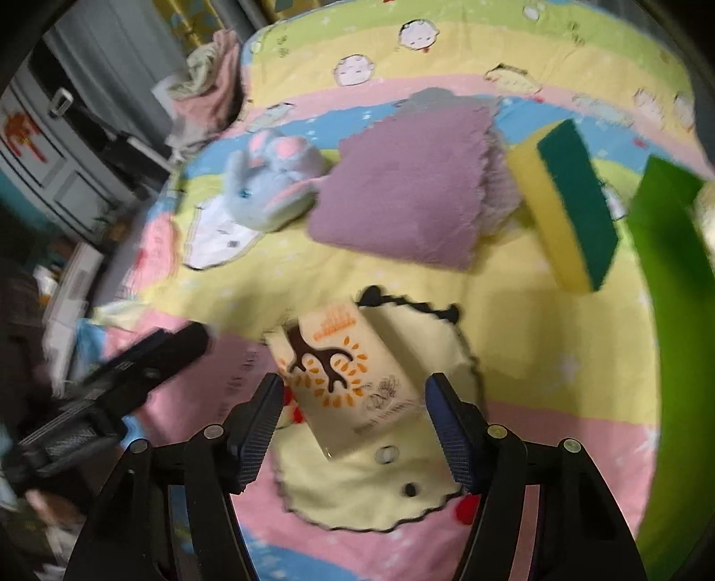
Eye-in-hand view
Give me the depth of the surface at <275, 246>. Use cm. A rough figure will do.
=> Close to 24 cm.
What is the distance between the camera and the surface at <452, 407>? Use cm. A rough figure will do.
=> The depth is 9 cm.
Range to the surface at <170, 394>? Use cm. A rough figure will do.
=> The camera is 20 cm from the surface at <170, 394>.
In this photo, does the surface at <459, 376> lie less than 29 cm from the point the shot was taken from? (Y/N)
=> Y
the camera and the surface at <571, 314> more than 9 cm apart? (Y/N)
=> Y
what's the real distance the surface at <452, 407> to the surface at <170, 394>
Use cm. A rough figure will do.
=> roughly 23 cm
